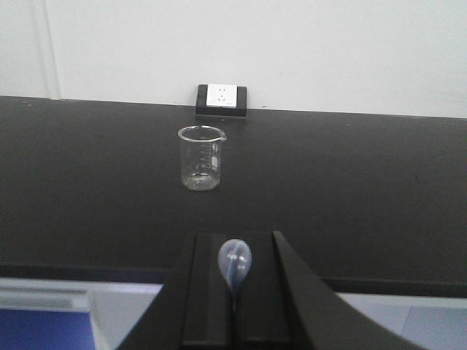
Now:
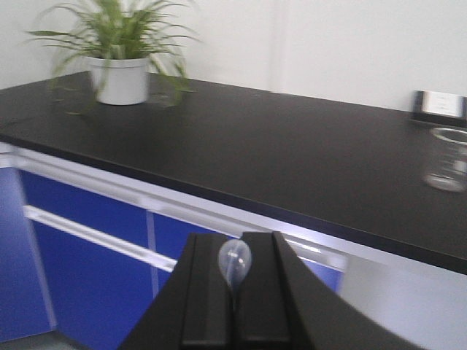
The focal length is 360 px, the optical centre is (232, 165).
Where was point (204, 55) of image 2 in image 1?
out of view
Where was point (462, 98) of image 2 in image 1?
[237, 88]
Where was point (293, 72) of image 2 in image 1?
[70, 74]
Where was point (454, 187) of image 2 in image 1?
[209, 184]
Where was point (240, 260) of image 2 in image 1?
moved
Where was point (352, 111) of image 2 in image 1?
[138, 112]
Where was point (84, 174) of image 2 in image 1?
out of view
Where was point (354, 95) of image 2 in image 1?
[141, 95]
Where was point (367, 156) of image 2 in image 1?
[135, 163]
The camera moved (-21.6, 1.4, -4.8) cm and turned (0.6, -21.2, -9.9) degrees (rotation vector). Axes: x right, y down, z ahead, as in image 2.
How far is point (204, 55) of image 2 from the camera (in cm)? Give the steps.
Same point in image 1: out of view, so can't triangulate
Depth ~ 132.7 cm
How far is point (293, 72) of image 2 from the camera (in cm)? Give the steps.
Same point in image 1: (70, 74)
Lens distortion: small
Without the rotation = (70, 74) rotated by (-0.6, 21.2, 9.9) degrees = (228, 72)
Parallax in x = 228 - 293 = -65 px
Pixels from centre = 228 - 232 = -4 px
Depth = (focal length * move right - pixels from centre * move ahead) / parallax = (360 * (-21.6) - (-4) * (-4.8)) / (-65) = (-7776 - 19.2) / (-65) = -7795.2 / (-65) = 119.9 cm
